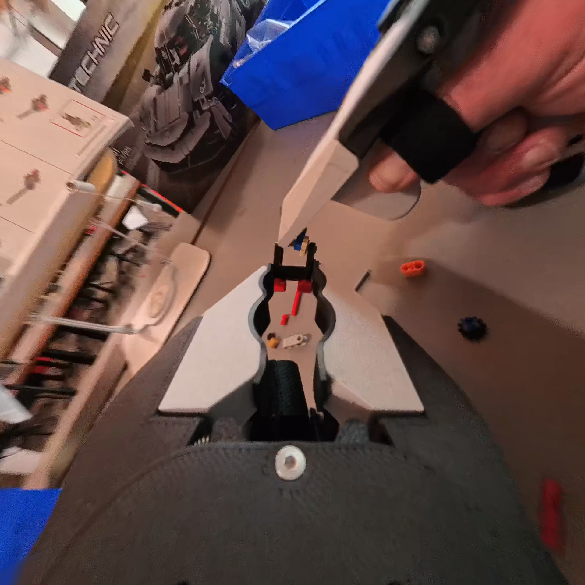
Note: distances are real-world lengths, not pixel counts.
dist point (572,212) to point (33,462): 3060 millimetres
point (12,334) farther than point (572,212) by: 153 millimetres
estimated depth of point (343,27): 225 millimetres
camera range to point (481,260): 154 millimetres
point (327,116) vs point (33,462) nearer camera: Point (327,116)
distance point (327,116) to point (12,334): 478 millimetres
